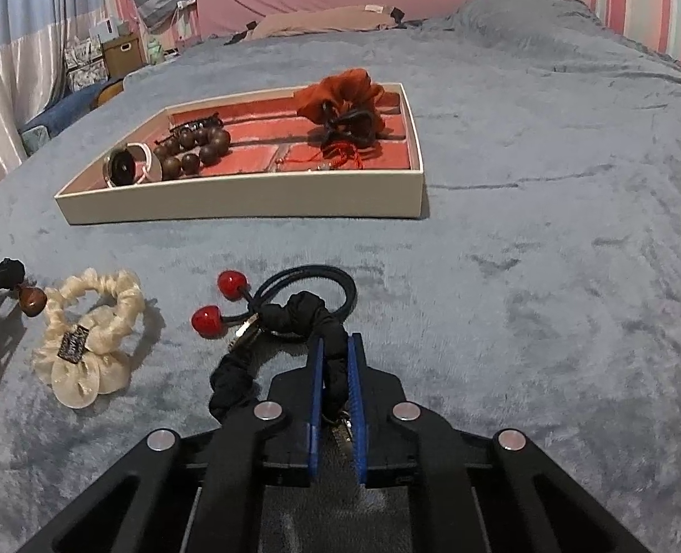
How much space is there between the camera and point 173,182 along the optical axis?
21.6 centimetres

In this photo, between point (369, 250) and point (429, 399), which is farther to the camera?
point (369, 250)

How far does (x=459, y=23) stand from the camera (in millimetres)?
1106

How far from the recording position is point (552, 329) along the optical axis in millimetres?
150

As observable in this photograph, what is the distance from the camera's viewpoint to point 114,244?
22.5 centimetres

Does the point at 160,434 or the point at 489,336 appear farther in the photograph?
the point at 489,336

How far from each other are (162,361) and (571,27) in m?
1.541

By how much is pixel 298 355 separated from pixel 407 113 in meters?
0.255

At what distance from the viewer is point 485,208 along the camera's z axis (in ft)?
0.747

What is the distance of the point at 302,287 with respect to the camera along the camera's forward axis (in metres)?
0.184

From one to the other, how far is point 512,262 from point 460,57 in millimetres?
725

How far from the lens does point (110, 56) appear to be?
1.386 meters

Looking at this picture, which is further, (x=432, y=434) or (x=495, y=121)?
(x=495, y=121)

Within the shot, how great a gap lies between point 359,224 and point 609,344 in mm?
168

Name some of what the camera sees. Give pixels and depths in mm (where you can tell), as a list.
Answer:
- cream scrunchie (90, 335): 131 mm
- cherry-bead hair tie (233, 283)
- black scrunchie (297, 329): 147 mm

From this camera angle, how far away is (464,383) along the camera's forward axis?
0.453 ft

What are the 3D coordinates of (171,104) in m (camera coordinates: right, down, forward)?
(-0.319, -0.324, 0.535)

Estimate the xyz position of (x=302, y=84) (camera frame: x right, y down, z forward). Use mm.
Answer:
(-61, -319, 505)
